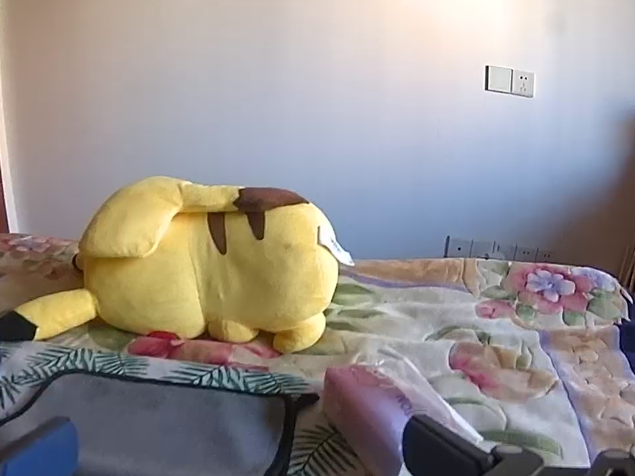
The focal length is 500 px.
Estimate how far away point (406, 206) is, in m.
1.589
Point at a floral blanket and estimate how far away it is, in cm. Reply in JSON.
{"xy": [516, 343], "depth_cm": 67.9}
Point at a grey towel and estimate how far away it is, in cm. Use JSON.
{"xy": [160, 443], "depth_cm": 46.8}
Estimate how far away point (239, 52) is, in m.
1.502
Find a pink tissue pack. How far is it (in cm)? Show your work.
Location: (368, 403)
Endpoints: (352, 447), (429, 384)
Span in the image = √((429 - 352)² + (447 - 384)²) = 99 px
True span ≈ 9.7 cm
Distance = focal length · true span / span in the image = 500 · 9.7 / 99 = 49.0 cm
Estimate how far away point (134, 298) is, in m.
0.693
